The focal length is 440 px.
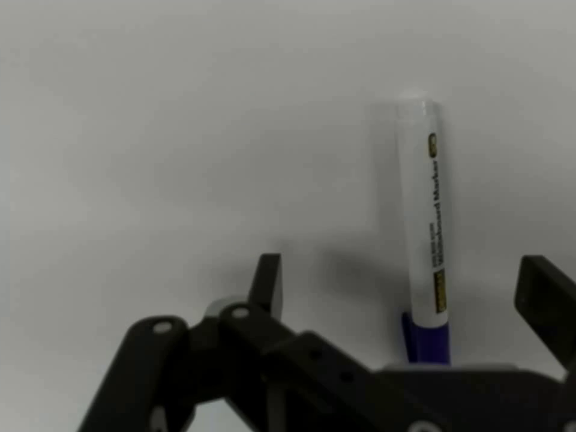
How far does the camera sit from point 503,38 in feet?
0.528

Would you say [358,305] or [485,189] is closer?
[485,189]

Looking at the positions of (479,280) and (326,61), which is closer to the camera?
(326,61)

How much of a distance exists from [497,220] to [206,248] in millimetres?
129

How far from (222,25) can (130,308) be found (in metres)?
0.138

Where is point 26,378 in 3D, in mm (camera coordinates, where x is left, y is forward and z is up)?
(138, 244, -86)

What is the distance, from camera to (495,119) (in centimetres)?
17.1

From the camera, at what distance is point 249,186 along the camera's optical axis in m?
0.192

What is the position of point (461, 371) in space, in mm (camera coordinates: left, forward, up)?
(-38, 93, -34)

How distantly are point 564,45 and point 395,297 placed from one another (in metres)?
0.123

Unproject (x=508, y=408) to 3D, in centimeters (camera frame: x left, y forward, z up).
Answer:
(-4.2, 8.2, -3.7)

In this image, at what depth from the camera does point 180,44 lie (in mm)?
176

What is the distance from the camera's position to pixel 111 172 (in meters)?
0.198

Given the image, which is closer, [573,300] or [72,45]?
[573,300]

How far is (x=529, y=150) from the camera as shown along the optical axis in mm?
173

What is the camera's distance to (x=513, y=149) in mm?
174

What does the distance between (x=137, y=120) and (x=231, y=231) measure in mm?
61

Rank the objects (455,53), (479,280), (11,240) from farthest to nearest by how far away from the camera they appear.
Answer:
1. (11,240)
2. (479,280)
3. (455,53)

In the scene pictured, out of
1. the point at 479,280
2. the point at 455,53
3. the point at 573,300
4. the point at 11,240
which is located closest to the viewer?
the point at 573,300

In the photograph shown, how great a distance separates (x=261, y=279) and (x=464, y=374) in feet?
0.215

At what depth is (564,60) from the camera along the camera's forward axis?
161 mm

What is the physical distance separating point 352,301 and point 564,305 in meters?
0.096

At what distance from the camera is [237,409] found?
11.4 centimetres
